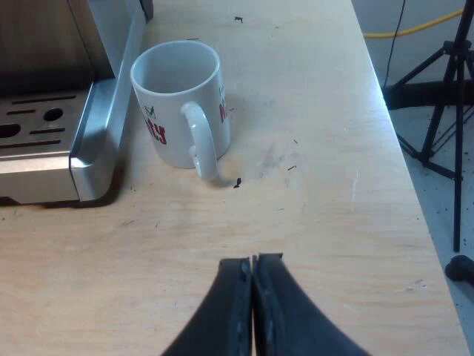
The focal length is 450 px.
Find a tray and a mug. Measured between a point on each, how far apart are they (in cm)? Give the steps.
Tray: at (29, 133), depth ≈ 42.7 cm
Mug: at (178, 104), depth ≈ 39.1 cm
Gap across the image ≈ 14.6 cm
Depth gap = 42.7 - 39.1 = 3.6 cm
Distance = √(gap across the image² + depth gap²) = √(14.6² + 3.6²) = 15.0 cm
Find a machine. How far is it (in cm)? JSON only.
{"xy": [95, 141], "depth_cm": 41.8}
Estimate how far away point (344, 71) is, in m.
0.538
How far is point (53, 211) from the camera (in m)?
0.436
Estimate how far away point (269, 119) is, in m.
0.497
